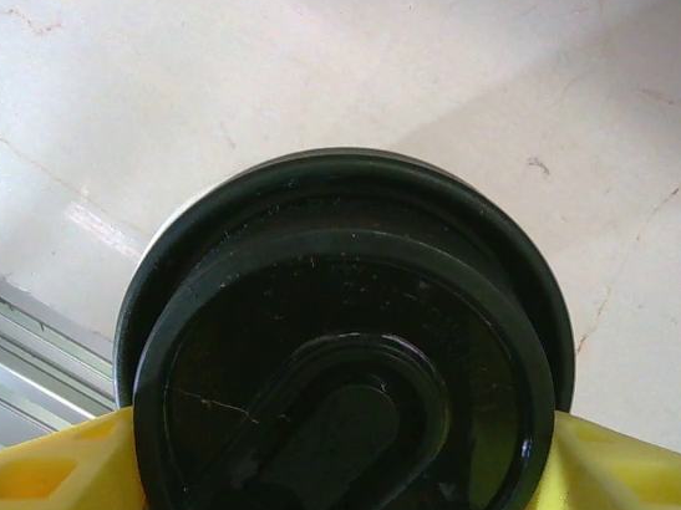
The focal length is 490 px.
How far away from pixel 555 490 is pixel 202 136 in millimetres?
178

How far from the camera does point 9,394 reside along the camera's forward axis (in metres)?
0.23

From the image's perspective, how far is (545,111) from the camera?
0.648 feet

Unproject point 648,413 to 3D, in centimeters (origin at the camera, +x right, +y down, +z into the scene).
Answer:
(14.2, 7.3, 22.3)

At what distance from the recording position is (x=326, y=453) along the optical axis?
3.31 inches

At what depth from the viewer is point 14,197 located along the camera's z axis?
0.689 ft

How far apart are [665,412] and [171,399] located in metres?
0.23

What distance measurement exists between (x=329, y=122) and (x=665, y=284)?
0.525 feet

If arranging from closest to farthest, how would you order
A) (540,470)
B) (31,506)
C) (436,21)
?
(31,506) → (540,470) → (436,21)

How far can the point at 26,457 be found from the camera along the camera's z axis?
7.2 centimetres

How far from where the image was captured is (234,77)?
19.8 cm

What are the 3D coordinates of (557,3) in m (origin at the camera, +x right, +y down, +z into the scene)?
(0.084, -0.097, 0.189)

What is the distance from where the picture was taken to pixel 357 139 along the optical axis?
0.20 metres

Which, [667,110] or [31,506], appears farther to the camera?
[667,110]

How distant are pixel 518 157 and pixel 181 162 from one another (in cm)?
14.0

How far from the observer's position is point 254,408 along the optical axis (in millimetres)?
83

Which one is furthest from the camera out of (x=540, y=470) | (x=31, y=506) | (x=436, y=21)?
(x=436, y=21)

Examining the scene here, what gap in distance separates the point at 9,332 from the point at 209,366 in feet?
0.63

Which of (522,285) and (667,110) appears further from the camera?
(667,110)

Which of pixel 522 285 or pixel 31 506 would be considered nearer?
pixel 31 506

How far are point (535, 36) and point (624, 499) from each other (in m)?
0.18

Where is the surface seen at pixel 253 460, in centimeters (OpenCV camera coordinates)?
(-1.5, 3.6, 8.4)

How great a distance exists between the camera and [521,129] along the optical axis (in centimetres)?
19.9
